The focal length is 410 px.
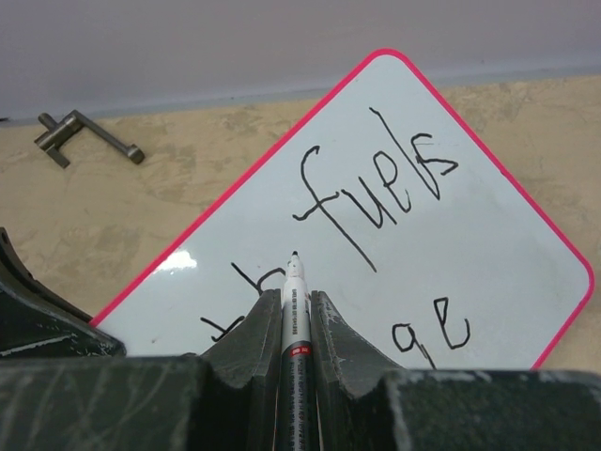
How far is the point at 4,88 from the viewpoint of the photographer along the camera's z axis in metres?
0.730

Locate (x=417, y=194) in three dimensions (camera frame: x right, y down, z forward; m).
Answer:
(0.098, -0.025, 0.340)

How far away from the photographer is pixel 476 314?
0.344 meters

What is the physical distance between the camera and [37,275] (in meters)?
0.575

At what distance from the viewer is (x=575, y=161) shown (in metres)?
0.471

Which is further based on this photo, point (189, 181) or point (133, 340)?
point (189, 181)

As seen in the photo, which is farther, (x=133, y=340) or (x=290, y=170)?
(x=290, y=170)

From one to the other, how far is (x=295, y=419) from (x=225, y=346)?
0.023 meters

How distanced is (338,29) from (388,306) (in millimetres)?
395

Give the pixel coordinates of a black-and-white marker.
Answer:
(295, 278)

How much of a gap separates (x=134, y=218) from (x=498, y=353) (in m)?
0.486

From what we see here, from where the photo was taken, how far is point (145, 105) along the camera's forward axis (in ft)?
2.306

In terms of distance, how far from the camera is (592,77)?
1.712 ft

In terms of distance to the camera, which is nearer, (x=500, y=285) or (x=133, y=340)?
(x=133, y=340)

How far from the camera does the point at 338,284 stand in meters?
0.318

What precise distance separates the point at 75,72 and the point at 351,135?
1.853 ft

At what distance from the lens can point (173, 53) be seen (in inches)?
24.19

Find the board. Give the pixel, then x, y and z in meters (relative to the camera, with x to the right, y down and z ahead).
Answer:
(489,254), at (0.165, 0.025, 0.352)

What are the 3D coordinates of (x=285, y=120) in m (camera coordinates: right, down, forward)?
(-0.021, -0.155, 0.607)
